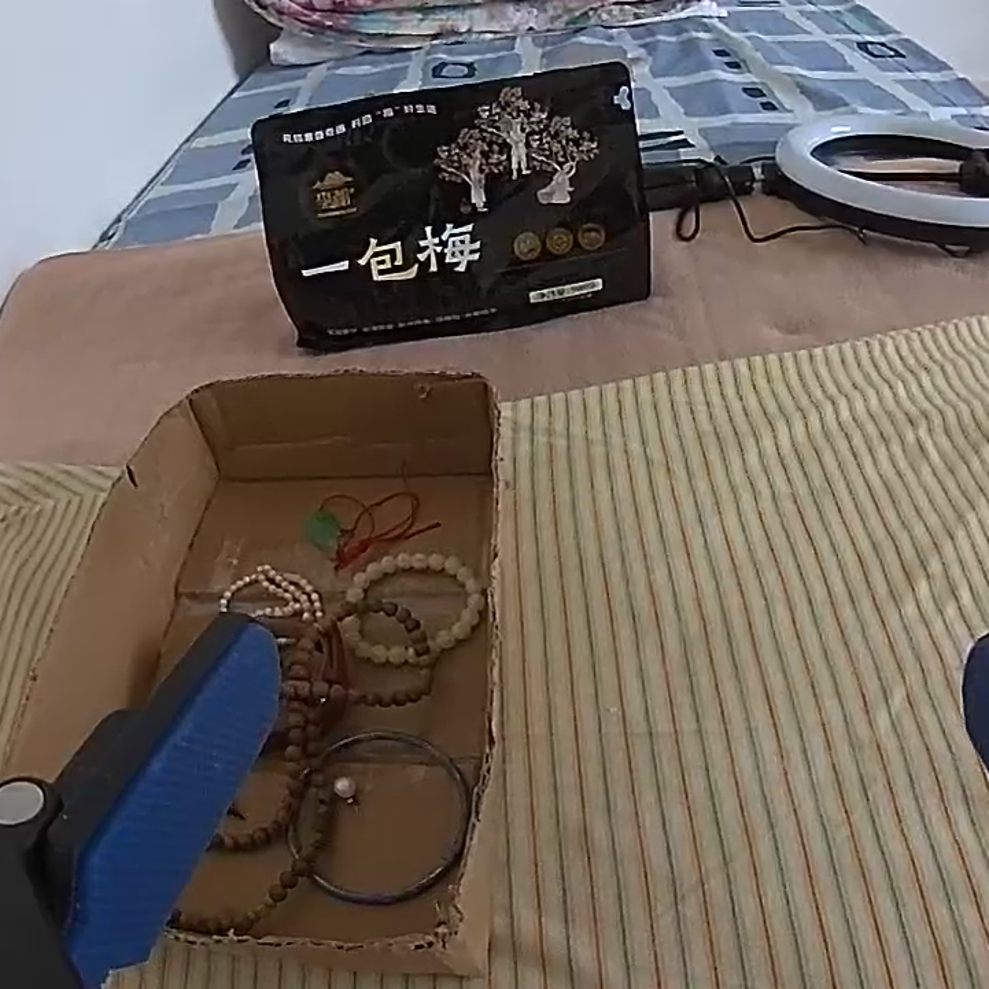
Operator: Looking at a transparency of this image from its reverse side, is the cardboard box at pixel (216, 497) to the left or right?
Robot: Right
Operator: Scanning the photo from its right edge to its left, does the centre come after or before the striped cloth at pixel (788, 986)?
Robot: After
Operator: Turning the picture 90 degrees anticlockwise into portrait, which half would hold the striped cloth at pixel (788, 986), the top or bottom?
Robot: Top
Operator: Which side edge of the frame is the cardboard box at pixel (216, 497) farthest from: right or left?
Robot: Right
